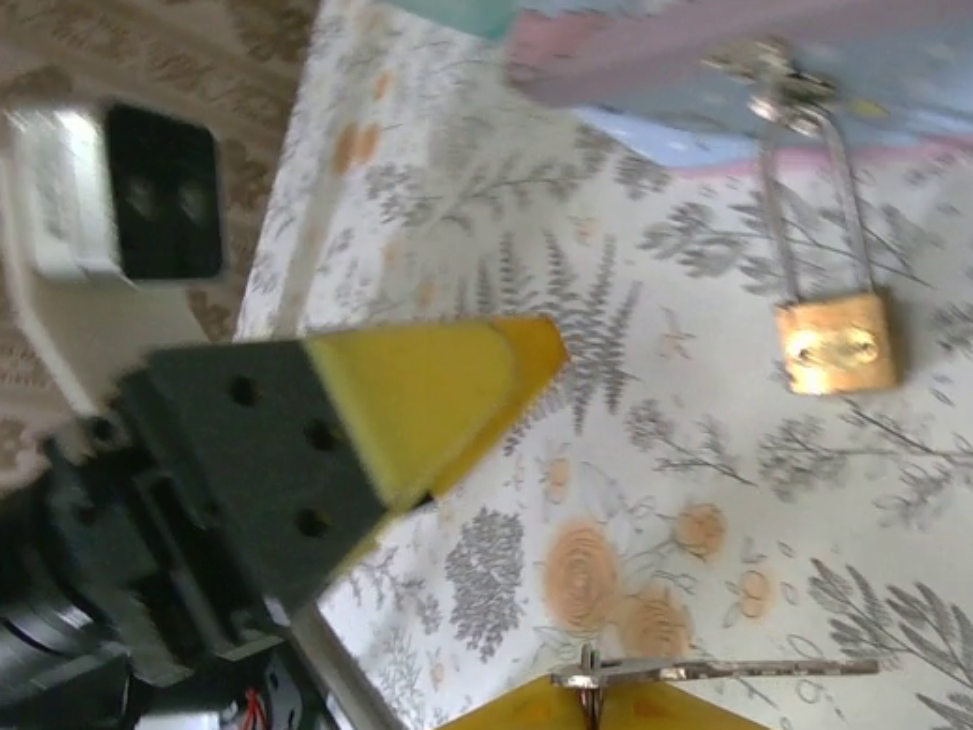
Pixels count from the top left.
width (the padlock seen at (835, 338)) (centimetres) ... 2.8
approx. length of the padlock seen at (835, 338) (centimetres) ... 8.0
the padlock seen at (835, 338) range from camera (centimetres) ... 18.6
